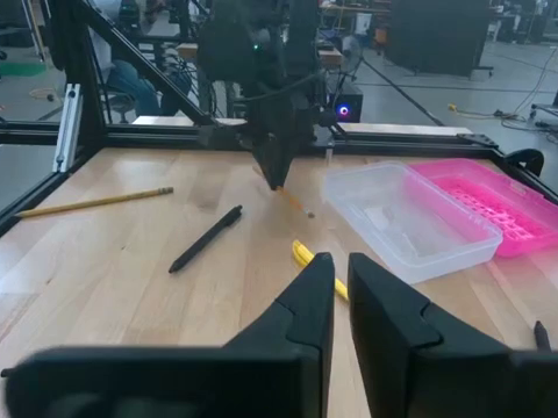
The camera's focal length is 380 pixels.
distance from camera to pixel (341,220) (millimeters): 485
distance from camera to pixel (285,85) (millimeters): 426
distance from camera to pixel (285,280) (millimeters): 384
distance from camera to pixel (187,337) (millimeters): 321
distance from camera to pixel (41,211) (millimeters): 486
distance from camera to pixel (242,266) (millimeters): 404
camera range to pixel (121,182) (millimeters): 566
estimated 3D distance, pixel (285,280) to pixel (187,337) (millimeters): 109
